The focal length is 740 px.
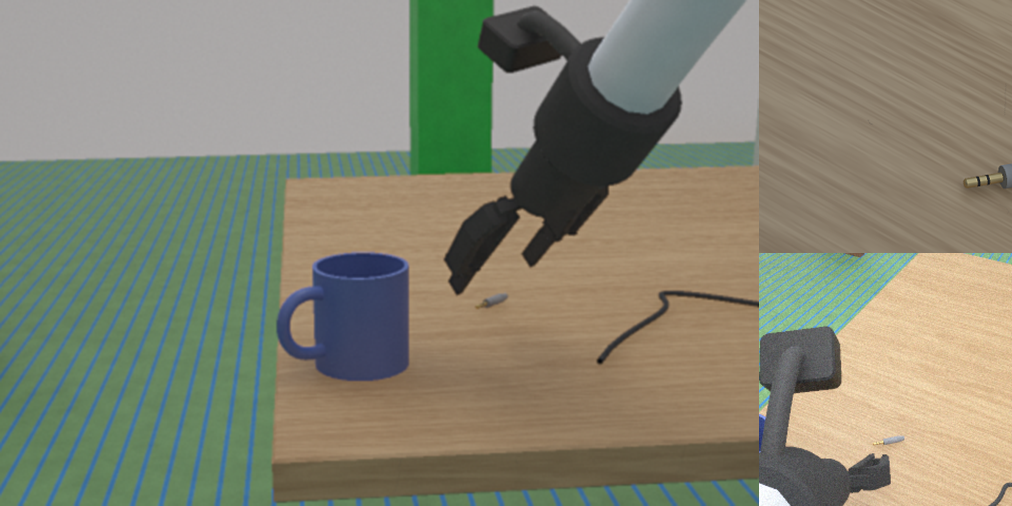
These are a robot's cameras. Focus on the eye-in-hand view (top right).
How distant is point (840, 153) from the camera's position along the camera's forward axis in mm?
256

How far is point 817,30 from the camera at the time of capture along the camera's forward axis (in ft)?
0.918

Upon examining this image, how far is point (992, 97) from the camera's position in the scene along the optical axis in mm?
274

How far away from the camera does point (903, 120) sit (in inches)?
10.43
